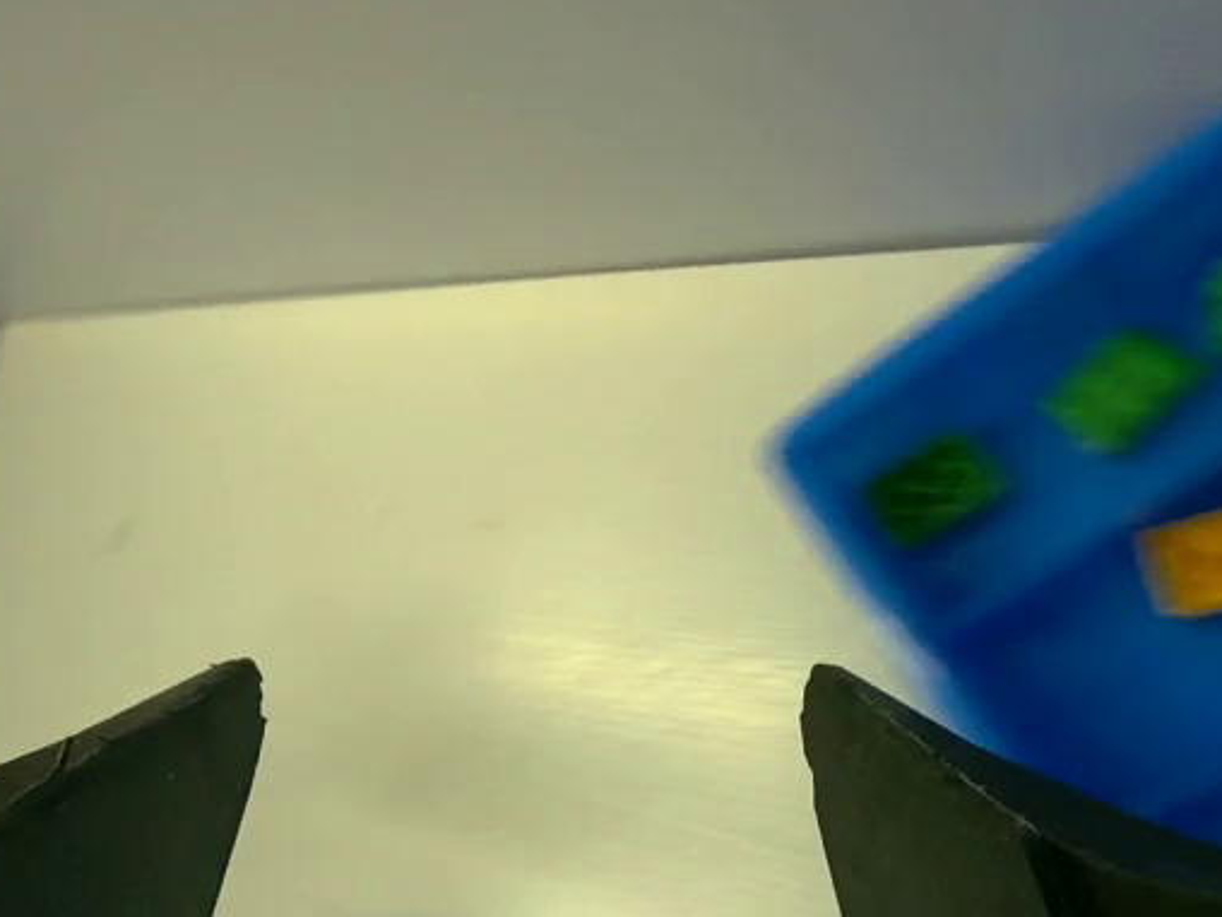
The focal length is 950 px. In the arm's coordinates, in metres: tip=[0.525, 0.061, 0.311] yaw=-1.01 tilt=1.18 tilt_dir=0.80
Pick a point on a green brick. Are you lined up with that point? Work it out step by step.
Green brick: pixel (946, 480)
Spot straight below the gripper: (909, 755)
Offset right in the image ≈ 0.029 m
Offset up in the image ≈ 0.108 m
Image right, in the arm's axes = (cos(yaw), sin(yaw)) = (cos(-1.01), sin(-1.01)) = (0.532, -0.847)
Image up, in the arm's axes = (-sin(yaw), cos(yaw)) = (0.847, 0.532)
Move = offset right × image right + offset up × image up = 0.029 × (0.532, -0.847) + 0.108 × (0.847, 0.532) = (0.107, 0.033) m
Target = tip + move = (0.525, 0.061) + (0.107, 0.033) = (0.632, 0.094) m
Distance to move = √(0.107² + 0.033²) = 0.112 m
Lined up (within 0.02 m)? 0.112 ≥ 0.02, so no
